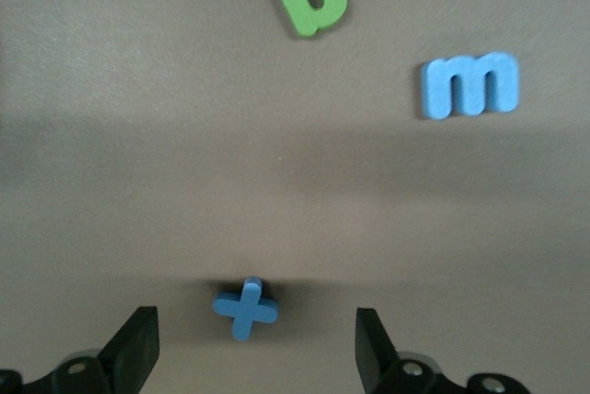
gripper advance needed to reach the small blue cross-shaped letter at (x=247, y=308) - 12 millimeters
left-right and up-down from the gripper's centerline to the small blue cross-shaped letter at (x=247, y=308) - 5 millimeters to the left, 7 millimeters up
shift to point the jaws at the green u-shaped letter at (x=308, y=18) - 21 millimeters to the right, 129 millimeters up
